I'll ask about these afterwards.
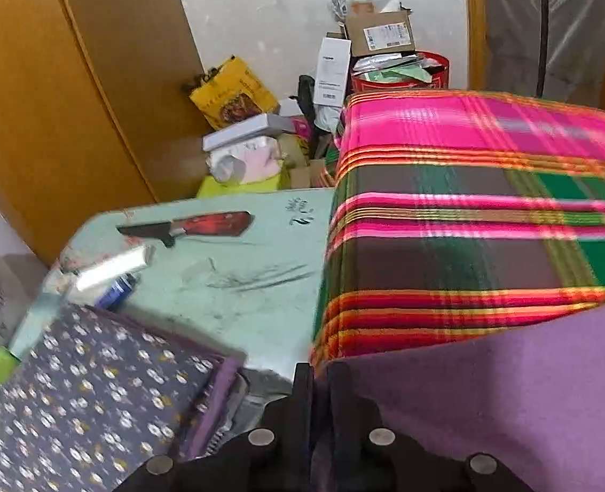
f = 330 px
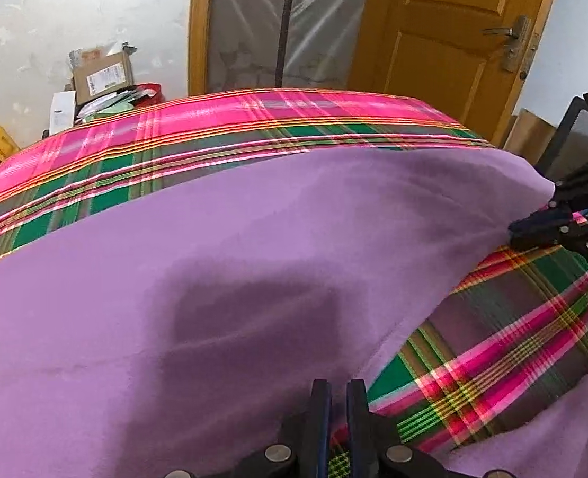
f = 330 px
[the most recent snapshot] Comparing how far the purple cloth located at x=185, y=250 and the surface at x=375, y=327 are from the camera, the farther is the purple cloth located at x=185, y=250.
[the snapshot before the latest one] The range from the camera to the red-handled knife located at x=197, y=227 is 413 mm.
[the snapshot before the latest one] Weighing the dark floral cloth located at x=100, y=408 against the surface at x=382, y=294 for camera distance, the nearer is the surface at x=382, y=294.
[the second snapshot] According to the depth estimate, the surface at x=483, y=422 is 120 mm from the camera.
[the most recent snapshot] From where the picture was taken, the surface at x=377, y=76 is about 1331 mm away.
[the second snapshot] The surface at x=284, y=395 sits 123 mm from the camera.
